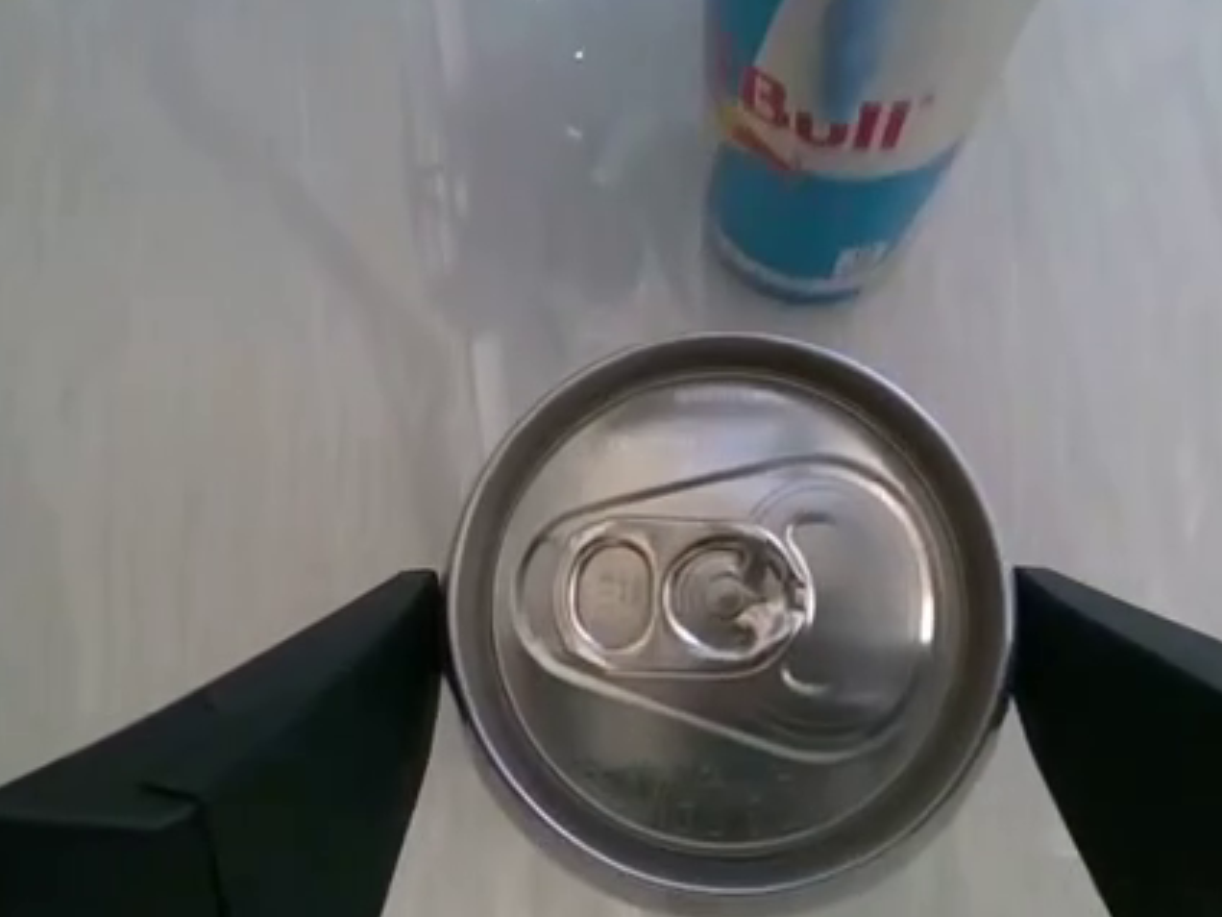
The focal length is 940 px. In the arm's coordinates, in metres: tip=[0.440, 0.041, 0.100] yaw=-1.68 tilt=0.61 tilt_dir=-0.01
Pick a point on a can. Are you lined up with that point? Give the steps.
Can: at (727, 578)
Going straight down, the gripper lands at: (733, 608)
Offset right in the image ≈ 0.000 m
Offset up in the image ≈ 0.001 m
Image right, in the arm's axes = (cos(yaw), sin(yaw)) = (cos(-1.68), sin(-1.68)) = (-0.109, -0.994)
Image up, in the arm's axes = (-sin(yaw), cos(yaw)) = (0.994, -0.109)
Move = offset right × image right + offset up × image up = 0.000 × (-0.109, -0.994) + 0.001 × (0.994, -0.109) = (0.001, 0.000) m
New position = tip + move = (0.440, 0.041) + (0.001, 0.000) = (0.441, 0.041) m
Distance to move = √(0.001² + 0.000²) = 0.001 m
Lined up (within 0.02 m)? 0.001 < 0.02, so yes
